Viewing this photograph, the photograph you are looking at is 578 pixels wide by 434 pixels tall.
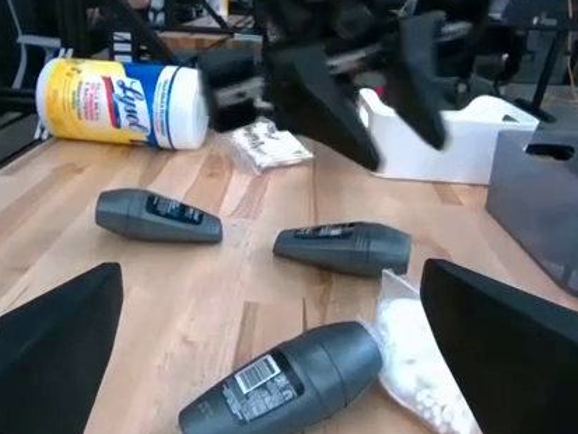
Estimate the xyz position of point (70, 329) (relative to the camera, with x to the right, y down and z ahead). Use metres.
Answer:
(-0.038, 0.020, 0.076)

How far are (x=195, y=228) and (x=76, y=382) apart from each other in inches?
12.43

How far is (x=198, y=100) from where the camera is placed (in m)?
0.57

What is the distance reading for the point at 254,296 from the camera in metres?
0.35

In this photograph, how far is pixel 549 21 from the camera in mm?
3720

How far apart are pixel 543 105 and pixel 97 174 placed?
437.9 cm

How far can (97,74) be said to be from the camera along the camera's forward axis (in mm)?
549

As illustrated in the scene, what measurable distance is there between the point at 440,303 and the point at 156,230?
31.4cm

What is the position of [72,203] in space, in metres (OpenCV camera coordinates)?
(-0.223, -0.014, 0.447)

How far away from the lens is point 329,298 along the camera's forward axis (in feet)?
1.17

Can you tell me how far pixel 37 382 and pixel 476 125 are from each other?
55.1cm

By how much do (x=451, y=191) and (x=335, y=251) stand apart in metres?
0.26

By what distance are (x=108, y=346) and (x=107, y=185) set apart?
435 millimetres

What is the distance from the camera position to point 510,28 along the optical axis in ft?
12.29

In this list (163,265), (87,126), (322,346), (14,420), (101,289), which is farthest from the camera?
(87,126)

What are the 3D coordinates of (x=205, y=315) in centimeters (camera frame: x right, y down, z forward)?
(-6.1, 7.1, 32.3)

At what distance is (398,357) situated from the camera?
0.28 meters

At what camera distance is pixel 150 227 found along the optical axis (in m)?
0.38

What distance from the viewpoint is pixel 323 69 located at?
254 millimetres

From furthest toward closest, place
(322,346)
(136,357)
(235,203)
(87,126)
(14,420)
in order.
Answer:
(87,126) → (235,203) → (136,357) → (322,346) → (14,420)

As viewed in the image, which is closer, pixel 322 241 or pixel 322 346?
pixel 322 346

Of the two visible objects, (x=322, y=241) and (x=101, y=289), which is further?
(x=322, y=241)

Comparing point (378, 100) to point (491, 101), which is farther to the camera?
point (491, 101)
